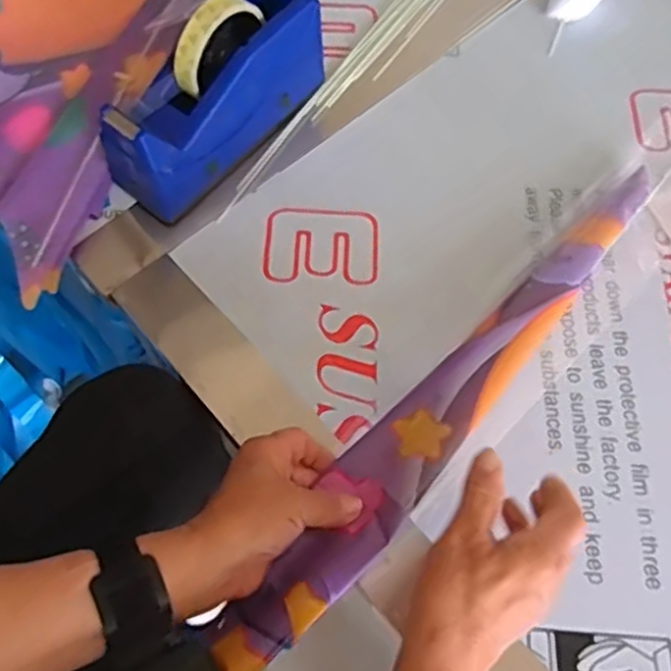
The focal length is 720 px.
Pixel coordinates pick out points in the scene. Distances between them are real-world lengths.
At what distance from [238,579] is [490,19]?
1.835ft

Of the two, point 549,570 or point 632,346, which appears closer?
point 549,570

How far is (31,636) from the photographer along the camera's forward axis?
13.44 inches

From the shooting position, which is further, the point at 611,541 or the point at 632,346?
the point at 632,346

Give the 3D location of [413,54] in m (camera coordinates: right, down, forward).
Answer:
(0.073, -0.263, 0.666)

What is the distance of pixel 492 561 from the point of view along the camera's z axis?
358mm

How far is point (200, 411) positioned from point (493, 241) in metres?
0.269

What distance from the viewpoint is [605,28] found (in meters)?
0.672

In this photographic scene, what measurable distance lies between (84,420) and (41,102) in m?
0.295

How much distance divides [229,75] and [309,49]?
88 mm

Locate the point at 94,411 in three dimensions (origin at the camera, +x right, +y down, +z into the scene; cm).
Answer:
(-17.4, 5.5, 51.2)

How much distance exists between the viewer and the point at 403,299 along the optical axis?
56.4 centimetres

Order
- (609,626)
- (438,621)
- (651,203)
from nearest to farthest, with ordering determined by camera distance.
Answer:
(438,621)
(609,626)
(651,203)

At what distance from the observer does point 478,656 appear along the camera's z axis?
348mm

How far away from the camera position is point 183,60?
0.531 m

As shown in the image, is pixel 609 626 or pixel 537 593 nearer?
pixel 537 593

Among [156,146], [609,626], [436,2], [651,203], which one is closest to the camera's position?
[609,626]

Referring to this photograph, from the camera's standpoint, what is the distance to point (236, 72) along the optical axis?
544mm

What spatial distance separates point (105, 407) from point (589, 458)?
0.347 m

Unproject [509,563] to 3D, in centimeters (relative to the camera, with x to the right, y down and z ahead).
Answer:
(8.5, 11.2, 35.9)

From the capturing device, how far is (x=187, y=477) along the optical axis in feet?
1.710

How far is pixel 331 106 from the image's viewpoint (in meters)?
0.644

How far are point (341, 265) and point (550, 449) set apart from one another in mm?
210
